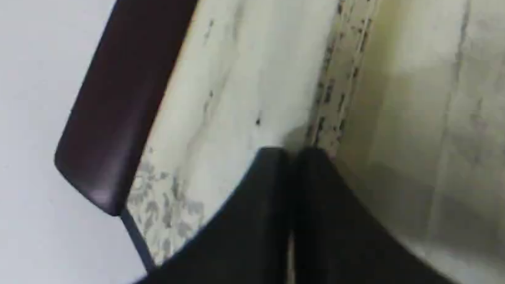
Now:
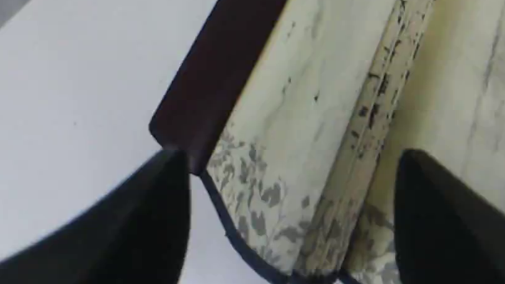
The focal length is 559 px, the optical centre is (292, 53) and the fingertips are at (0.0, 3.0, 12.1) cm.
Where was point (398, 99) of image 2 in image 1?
[346, 106]
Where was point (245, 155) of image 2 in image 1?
[168, 190]
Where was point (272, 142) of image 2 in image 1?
[195, 175]
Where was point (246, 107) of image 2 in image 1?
[165, 128]
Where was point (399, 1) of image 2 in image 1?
out of view
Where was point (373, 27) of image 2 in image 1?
[316, 25]
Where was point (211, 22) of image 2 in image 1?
[113, 24]
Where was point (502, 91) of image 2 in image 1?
[478, 85]
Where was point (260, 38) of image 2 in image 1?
[175, 41]
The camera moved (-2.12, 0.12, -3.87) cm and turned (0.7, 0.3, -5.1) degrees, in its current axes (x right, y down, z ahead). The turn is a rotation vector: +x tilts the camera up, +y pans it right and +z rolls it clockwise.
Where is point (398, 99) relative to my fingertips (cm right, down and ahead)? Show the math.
In image 1: (346, 106)
Lens distortion: small
Corrected for the turn = (346, 106) rotated by (-0.7, -0.3, 5.1) degrees = (338, 117)
Shift in x = 338 - 398 = -60 px
Pixels from centre = 338 - 292 = 46 px
Depth = (focal length * move right - pixels from centre * move ahead) / shift = (559 * (-2.12) - 46 * (-3.87)) / (-60) = (-1185.08 - (-178.02)) / (-60) = -1007.06 / (-60) = 16.8 cm
Right of the camera = (x - centre x) * depth / focal length = (398 - 292) * 16.8 / 559 = 3.2 cm
Down from the camera = (y - centre y) * depth / focal length = (99 - 53) * 16.8 / 559 = 1.4 cm
Offset = (right, down, depth) - fingertips = (3.2, 1.4, 16.8) - (0.0, 3.0, 12.1) = (3.2, -1.6, 4.7) cm
Would closing now pinch that exact spot? no
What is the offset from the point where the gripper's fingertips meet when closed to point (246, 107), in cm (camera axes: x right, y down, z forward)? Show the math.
In image 1: (165, 128)
Lens distortion: small
Corrected for the turn = (165, 128) rotated by (-0.7, -0.3, 5.1) degrees = (155, 123)
Shift in x = 155 - 246 = -91 px
Pixels from centre = 155 - 292 = -137 px
Depth = (focal length * move right - pixels from centre * move ahead) / shift = (559 * (-2.12) - (-137) * (-3.87)) / (-91) = (-1185.08 - 530.19) / (-91) = -1715.27 / (-91) = 18.8 cm
Right of the camera = (x - centre x) * depth / focal length = (246 - 292) * 18.8 / 559 = -1.5 cm
Down from the camera = (y - centre y) * depth / focal length = (107 - 53) * 18.8 / 559 = 1.8 cm
Offset = (right, down, depth) - fingertips = (-1.5, 1.8, 18.8) - (0.0, 3.0, 12.1) = (-1.5, -1.2, 6.7) cm
Would closing now pinch that exact spot? no
